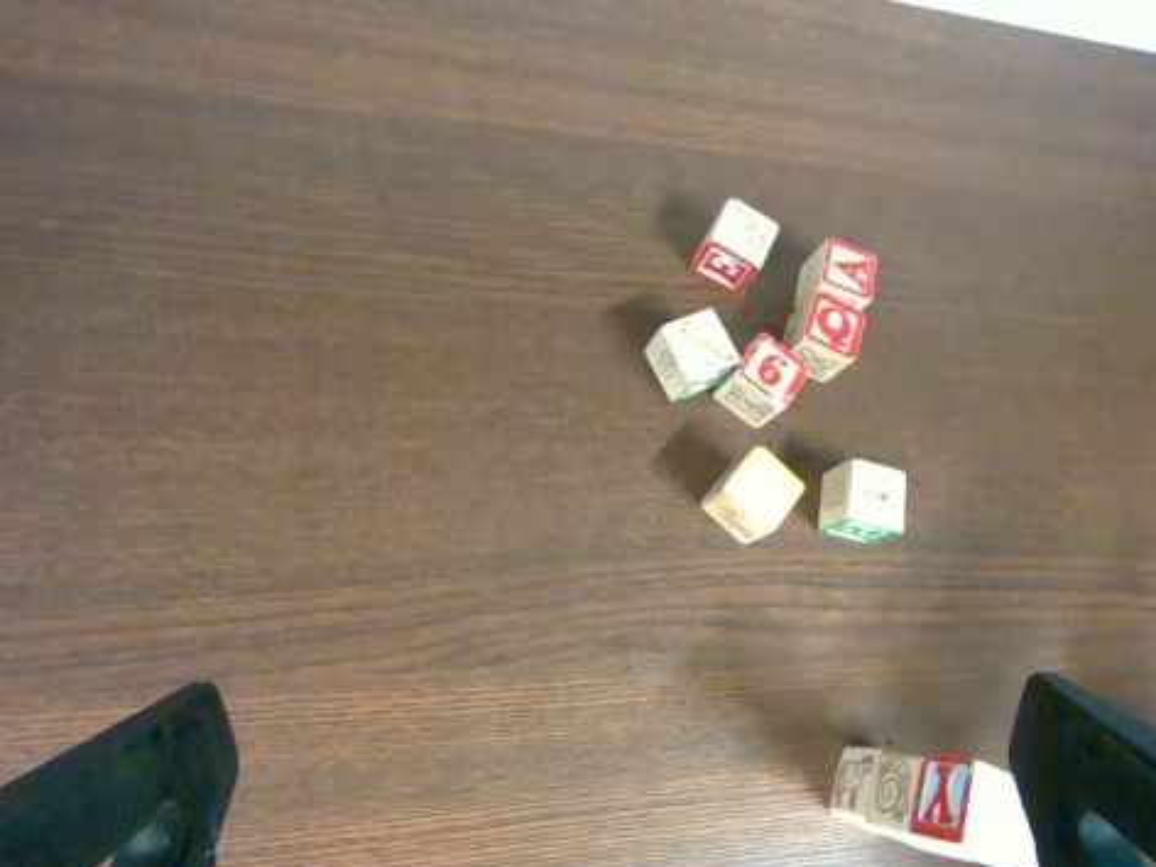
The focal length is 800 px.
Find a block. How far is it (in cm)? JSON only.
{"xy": [733, 253], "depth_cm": 40.4}
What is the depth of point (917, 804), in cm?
31.6
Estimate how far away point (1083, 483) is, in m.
0.462
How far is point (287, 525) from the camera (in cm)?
33.0
